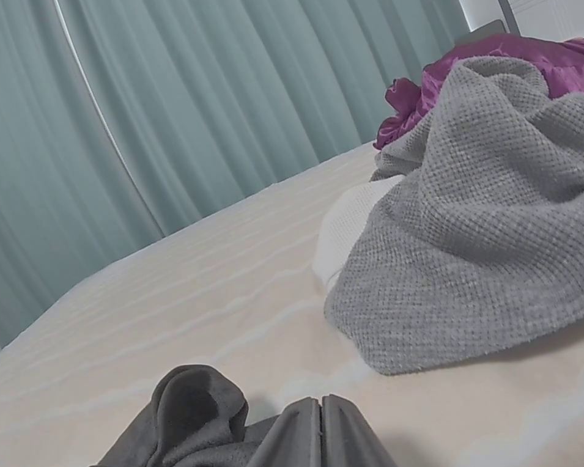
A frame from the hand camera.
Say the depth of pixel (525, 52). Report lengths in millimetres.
218 millimetres or so.
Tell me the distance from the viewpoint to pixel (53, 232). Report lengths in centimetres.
Pixel (53, 232) sits about 147 centimetres away.
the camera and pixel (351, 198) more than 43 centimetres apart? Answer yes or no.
no
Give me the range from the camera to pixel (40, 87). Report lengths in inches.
48 inches or so.
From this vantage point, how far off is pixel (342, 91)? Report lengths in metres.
About 1.29 metres from the camera.
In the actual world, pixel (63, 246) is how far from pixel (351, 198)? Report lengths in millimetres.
Somewhere around 1776 millimetres.
